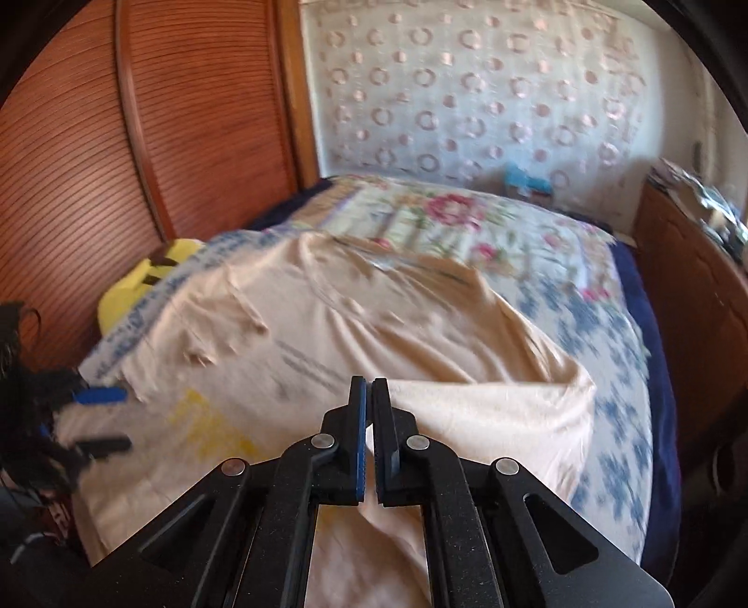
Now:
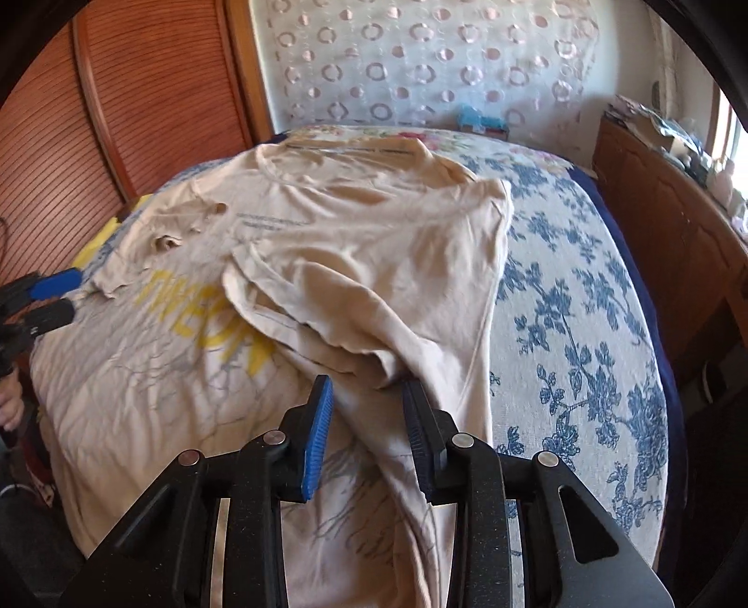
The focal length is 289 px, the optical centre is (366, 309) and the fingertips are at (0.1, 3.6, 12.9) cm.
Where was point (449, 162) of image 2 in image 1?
[507, 310]
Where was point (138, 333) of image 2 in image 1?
[176, 462]
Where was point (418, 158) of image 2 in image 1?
[475, 294]
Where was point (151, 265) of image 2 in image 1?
[186, 379]
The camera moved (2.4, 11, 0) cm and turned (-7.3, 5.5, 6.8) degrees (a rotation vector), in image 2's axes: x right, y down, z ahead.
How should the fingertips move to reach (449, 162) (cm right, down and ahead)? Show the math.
Match in image 1: (507, 310)
Lens distortion: too large to triangulate
Estimated depth ≈ 26.9 cm
Right of the camera ≈ 8.8 cm
Down from the camera ≈ -15.6 cm
From the fingertips = (right, down, depth) - fingertips = (8.8, -15.6, 26.9) - (0.1, 3.6, 12.9) = (8.7, -19.2, 14.0) cm
Would the fingertips close on that exact spot? no
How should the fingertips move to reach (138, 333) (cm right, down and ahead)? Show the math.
Match in image 1: (176, 462)
Lens distortion: too large to triangulate
Estimated depth ≈ 18.5 cm
Right of the camera ≈ -19.1 cm
Down from the camera ≈ 1.9 cm
From the fingertips = (right, down, depth) - fingertips = (-19.1, 1.9, 18.5) - (0.1, 3.6, 12.9) = (-19.2, -1.7, 5.6) cm
Would the fingertips close on that exact spot? no
